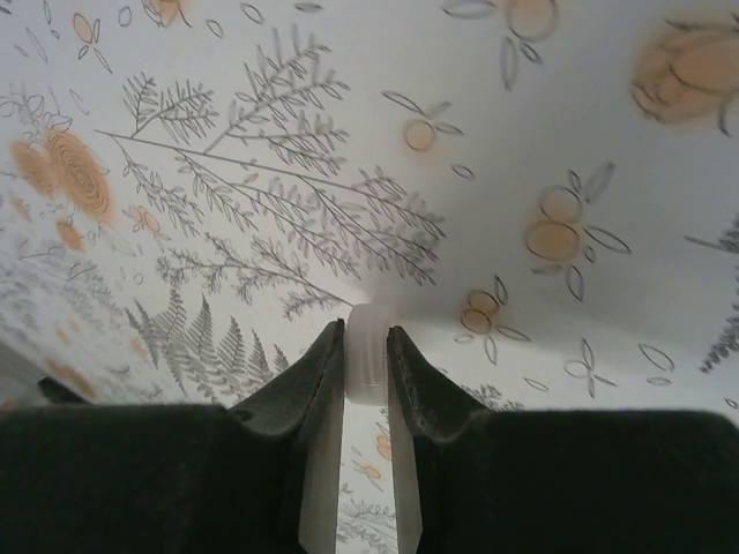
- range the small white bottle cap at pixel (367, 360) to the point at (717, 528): 117 mm
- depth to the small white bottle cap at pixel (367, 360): 143 mm
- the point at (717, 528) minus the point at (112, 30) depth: -124 mm
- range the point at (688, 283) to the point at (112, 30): 189 mm
